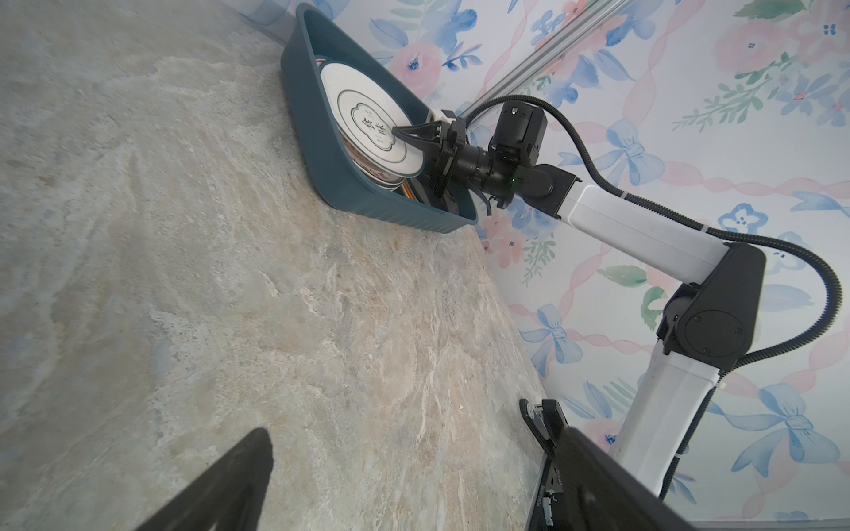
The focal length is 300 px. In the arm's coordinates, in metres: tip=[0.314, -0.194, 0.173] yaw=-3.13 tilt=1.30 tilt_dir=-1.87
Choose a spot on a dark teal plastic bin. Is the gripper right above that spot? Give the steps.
Dark teal plastic bin: at (343, 185)
Going straight down, the gripper lands at: (210, 491)
Gap right in the picture ≈ 0.011 m
Gap up in the picture ≈ 0.252 m
Picture right, in the arm's axes = (cos(yaw), sin(yaw)) = (cos(-3.13), sin(-3.13)) = (-1.000, -0.012)
Picture up, in the arm's axes = (-sin(yaw), cos(yaw)) = (0.012, -1.000)
Move = gap right × picture right + gap up × picture up = 0.011 × (-1.000, -0.012) + 0.252 × (0.012, -1.000) = (-0.008, -0.252) m
New position = tip + move = (0.314, -0.194) + (-0.008, -0.252) = (0.306, -0.446) m
Length of the move = √((-0.008)² + (-0.252)²) = 0.252 m
Lined up (within 0.02 m)? 0.252 ≥ 0.02, so no
